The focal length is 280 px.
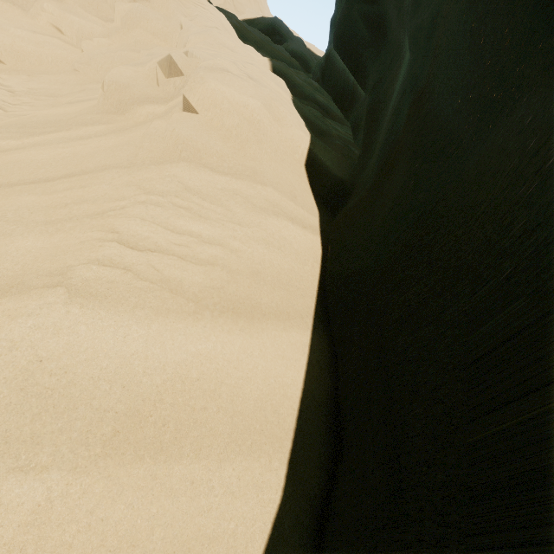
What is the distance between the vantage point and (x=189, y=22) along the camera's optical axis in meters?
6.52

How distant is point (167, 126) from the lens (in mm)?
3260

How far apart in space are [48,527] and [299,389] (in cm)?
172

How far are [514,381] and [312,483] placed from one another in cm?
184

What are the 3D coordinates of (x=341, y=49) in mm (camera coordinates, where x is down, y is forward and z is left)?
(-4348, 5301, -1234)

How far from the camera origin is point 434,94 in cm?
235

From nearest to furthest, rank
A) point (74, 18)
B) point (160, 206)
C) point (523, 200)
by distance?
point (523, 200) < point (160, 206) < point (74, 18)

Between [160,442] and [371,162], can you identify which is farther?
[371,162]

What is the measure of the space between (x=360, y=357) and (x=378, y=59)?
503 cm

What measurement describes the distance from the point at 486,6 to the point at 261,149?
2513 millimetres

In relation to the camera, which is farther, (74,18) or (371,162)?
(74,18)

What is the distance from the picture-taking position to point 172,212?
8.50 feet

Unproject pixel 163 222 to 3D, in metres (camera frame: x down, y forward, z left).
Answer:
(-0.49, 2.48, 1.02)

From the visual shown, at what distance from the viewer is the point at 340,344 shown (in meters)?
2.79

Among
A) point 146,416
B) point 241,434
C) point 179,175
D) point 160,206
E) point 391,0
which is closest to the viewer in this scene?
point 146,416

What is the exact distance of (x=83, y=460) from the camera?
1.46 meters

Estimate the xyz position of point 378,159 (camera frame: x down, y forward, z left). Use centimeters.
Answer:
(-136, 320, -118)

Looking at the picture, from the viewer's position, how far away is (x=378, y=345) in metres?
2.00

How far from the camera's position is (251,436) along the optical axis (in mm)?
2055

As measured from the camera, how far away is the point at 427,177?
214cm

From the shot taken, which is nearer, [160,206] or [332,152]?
[160,206]

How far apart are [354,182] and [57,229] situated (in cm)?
366

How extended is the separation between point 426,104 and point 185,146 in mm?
2469
